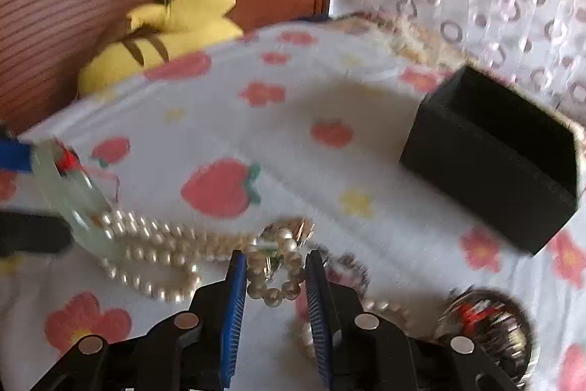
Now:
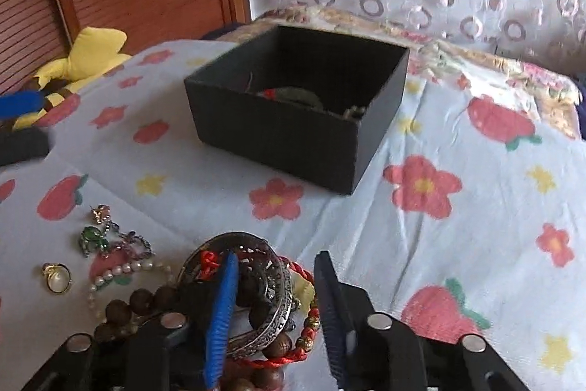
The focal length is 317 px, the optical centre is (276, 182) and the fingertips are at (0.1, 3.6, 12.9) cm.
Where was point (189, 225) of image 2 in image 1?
[412, 263]
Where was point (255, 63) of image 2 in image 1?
[452, 100]
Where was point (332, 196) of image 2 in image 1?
[520, 255]
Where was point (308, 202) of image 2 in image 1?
[505, 258]
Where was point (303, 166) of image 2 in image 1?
[507, 224]
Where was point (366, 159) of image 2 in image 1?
[555, 231]
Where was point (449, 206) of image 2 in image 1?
[583, 279]
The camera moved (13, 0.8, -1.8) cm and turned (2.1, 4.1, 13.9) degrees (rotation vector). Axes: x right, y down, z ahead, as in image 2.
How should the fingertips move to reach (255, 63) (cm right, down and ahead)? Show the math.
Same point in image 1: (452, 100)
Lens distortion: too large to triangulate
Depth by eye: about 26.4 cm
Right of the camera: about -1.9 cm
Down from the camera: about -10.5 cm
From the fingertips = (right, down, depth) - fingertips = (-1.9, -10.5, 26.4) - (0.1, 3.6, 12.9) = (-2.0, -14.1, 13.5) cm
Between the fingers? no
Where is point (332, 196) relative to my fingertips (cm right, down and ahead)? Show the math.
Same point in image 1: (520, 255)
Lens distortion: too large to triangulate
Depth by eye: about 19.6 cm
Right of the camera = (x - centre x) * depth / focal length = (332 - 276) * 19.6 / 317 = 3.5 cm
Down from the camera = (y - centre y) * depth / focal length = (196 - 182) * 19.6 / 317 = 0.9 cm
From the fingertips = (right, down, depth) - fingertips = (3.5, 0.9, 19.6) - (0.1, 3.6, 12.9) = (3.4, -2.7, 6.7) cm
Between the fingers? no
